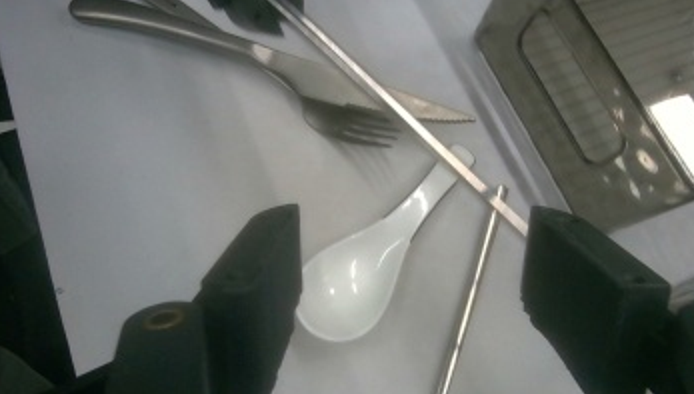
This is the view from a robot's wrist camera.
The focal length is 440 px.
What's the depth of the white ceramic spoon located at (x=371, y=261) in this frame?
212 millimeters
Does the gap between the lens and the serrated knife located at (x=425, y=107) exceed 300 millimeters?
no
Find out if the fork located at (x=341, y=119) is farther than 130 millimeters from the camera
yes
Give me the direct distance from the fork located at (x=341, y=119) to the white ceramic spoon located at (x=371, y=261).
85 millimeters
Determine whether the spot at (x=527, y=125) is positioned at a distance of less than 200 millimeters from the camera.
no
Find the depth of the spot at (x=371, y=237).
217 millimeters
